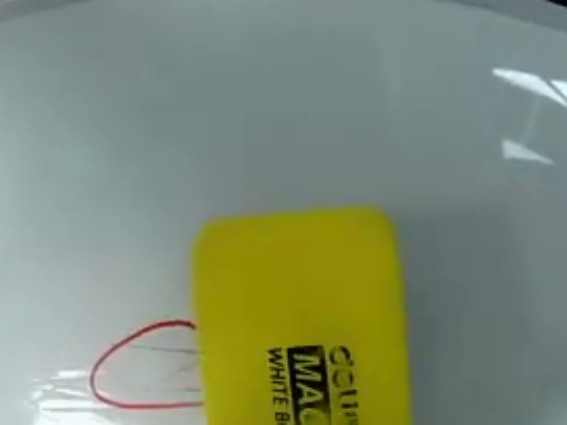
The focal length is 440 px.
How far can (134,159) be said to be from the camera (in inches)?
5.61

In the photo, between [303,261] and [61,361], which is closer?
[303,261]

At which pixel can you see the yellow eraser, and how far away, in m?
(303, 407), 0.089 m

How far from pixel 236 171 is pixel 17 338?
0.316 feet

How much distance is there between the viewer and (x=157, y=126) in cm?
14.5

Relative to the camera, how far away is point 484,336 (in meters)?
0.125

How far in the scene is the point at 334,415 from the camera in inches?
3.46

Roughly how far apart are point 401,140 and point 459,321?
6.2 centimetres

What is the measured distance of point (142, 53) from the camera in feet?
0.501

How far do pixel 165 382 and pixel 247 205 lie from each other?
61 millimetres

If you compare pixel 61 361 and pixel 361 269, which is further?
pixel 61 361

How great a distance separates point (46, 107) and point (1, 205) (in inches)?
1.59

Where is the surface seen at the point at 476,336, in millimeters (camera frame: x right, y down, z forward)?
(61, 38, 125)

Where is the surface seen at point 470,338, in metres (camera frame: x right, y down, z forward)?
(0.059, 0.038, 0.125)

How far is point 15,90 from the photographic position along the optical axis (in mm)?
153

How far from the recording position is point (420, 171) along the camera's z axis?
0.138 meters

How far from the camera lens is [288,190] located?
0.453 feet

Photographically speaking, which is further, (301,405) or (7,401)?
(7,401)
